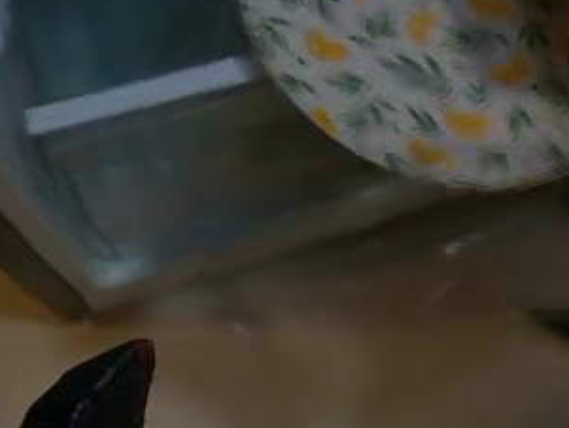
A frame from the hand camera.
pixel (532, 21) distance from lens (metres): 0.269
sensor-to-pixel (157, 328) distance (metres): 0.496
pixel (267, 61) depth value (metres): 0.253
depth of pixel (97, 124) (metres): 0.259
depth reading for pixel (216, 110) (metres): 0.275
pixel (36, 220) depth from viewpoint (metres): 0.280
estimated depth of pixel (431, 107) (metres): 0.255
